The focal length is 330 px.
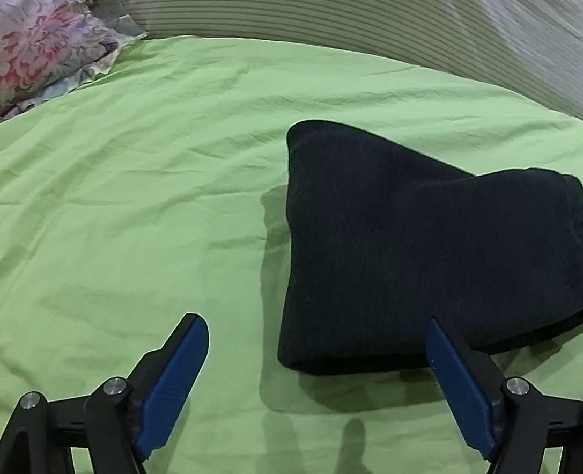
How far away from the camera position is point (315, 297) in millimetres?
148

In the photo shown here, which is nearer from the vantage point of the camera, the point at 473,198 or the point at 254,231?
the point at 473,198

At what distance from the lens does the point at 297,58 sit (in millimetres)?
402

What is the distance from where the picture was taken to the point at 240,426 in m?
0.14

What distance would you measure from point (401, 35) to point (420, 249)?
40.2 cm

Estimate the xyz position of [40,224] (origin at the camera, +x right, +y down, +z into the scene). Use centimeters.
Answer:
(-20.0, -0.8, 20.6)

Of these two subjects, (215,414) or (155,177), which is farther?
(155,177)

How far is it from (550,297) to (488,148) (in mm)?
247

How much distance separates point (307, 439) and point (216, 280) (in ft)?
0.35

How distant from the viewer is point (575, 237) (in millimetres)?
165

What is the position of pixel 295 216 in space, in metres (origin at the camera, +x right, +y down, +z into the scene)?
(0.002, -0.011, 0.177)

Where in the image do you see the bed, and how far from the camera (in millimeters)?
(82, 244), 202 millimeters

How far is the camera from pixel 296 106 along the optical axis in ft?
1.11

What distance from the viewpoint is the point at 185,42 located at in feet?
1.40

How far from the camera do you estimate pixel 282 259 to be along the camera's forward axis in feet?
0.71

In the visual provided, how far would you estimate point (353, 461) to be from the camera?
0.14m

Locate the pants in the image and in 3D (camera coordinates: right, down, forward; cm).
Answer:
(430, 244), at (7.3, 0.4, 16.3)

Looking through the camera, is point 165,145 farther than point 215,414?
Yes

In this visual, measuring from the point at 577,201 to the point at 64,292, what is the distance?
1.221 ft
